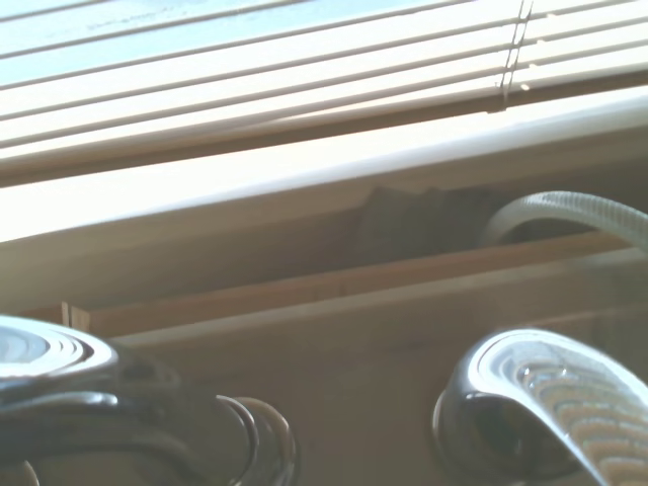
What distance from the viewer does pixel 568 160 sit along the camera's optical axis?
386 millimetres

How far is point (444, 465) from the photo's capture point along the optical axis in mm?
235

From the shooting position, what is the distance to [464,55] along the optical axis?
31.0 cm

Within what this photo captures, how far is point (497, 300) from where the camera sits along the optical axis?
255 mm

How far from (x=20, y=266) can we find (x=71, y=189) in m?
0.090

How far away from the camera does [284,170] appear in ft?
1.214

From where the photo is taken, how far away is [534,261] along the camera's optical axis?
266mm

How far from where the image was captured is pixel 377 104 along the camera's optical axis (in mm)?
331

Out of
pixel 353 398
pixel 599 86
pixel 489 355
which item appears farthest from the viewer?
pixel 599 86

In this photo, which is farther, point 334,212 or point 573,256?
point 334,212

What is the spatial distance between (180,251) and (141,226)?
0.121ft

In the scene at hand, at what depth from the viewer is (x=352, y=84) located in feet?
1.042

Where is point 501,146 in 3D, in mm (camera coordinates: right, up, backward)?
(102, 61, -369)

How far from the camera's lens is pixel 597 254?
0.259 meters

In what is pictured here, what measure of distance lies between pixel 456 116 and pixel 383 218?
0.091 m

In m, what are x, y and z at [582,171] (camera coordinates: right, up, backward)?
(0.162, 0.049, -0.397)

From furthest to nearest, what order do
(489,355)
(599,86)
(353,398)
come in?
(599,86) → (353,398) → (489,355)

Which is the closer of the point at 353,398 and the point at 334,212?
the point at 353,398

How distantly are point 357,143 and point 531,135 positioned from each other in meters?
0.105

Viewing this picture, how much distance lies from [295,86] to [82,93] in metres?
0.106

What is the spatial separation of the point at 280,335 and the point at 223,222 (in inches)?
6.09

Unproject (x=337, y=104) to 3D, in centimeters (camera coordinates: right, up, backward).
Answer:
(0.3, 7.6, -32.7)

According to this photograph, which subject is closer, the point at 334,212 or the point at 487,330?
the point at 487,330
